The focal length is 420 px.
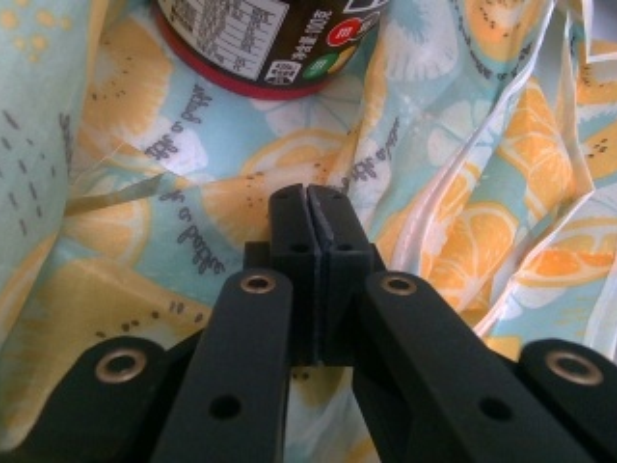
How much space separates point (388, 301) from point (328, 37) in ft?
0.297

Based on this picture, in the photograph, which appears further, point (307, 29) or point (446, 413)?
point (307, 29)

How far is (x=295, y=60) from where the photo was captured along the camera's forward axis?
0.133 meters

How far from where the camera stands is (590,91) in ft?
0.620

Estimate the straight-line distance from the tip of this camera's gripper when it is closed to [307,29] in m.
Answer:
0.056

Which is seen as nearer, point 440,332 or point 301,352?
point 440,332

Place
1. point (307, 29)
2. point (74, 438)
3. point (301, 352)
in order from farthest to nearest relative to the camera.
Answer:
1. point (307, 29)
2. point (301, 352)
3. point (74, 438)

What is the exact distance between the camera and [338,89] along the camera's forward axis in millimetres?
160

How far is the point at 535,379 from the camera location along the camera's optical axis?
0.191 ft

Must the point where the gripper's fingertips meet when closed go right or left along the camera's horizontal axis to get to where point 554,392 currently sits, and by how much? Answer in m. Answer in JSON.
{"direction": "right", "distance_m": 0.035}

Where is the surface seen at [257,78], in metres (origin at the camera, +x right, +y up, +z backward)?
(-0.017, 0.051, -0.139)

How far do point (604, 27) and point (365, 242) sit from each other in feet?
0.723

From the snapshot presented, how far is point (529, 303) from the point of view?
15.6cm

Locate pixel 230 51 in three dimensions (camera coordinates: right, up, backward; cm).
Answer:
(-2.5, 5.7, -13.1)

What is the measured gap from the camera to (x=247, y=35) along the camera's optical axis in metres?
0.125

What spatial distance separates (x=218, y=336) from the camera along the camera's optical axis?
0.199ft

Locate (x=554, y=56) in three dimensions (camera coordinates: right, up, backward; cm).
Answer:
(10.4, 7.4, -18.6)

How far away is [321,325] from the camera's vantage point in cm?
8.8

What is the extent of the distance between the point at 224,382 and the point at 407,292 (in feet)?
0.122

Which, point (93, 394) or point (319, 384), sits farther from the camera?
point (319, 384)

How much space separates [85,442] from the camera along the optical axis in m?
0.045

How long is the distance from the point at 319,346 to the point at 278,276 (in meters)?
0.022

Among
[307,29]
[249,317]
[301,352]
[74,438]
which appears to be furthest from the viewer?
[307,29]

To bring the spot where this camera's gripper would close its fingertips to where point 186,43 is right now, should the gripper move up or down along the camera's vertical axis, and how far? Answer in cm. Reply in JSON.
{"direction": "up", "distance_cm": 5.8}

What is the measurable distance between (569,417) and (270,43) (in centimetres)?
11.7

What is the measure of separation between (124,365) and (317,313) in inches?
1.56

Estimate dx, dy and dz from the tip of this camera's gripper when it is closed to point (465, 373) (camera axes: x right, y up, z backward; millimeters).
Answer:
(24, -23, 52)
